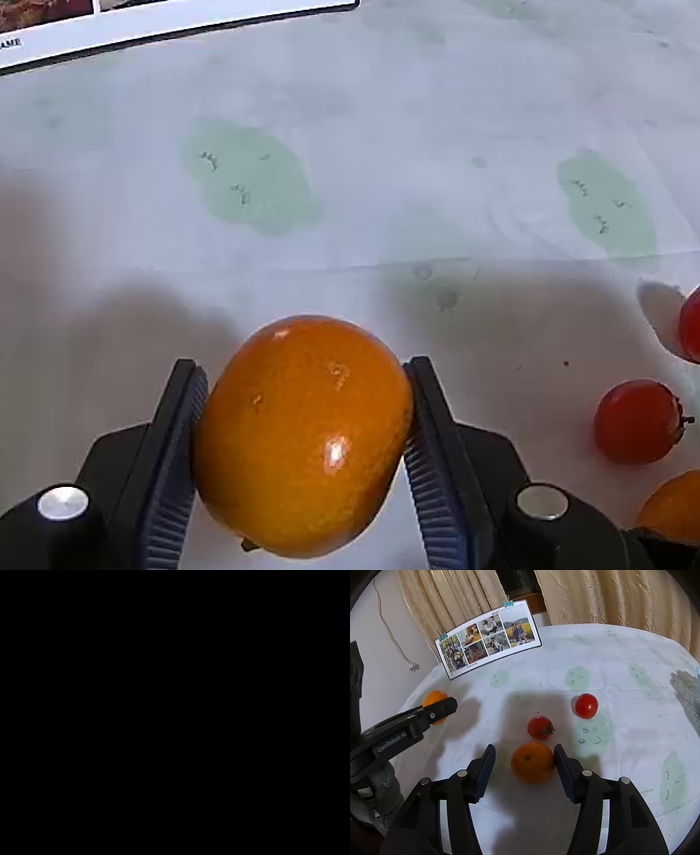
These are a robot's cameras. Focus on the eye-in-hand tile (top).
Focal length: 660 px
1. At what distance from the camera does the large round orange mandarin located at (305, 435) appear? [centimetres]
9.6 cm
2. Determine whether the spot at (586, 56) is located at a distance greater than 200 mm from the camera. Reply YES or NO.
YES
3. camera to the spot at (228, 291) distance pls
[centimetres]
21.1 cm
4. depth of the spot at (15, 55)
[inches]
10.5 in
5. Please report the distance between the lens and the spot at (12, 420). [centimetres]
16.9 cm
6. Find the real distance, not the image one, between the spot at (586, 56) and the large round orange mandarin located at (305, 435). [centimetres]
33.9 cm
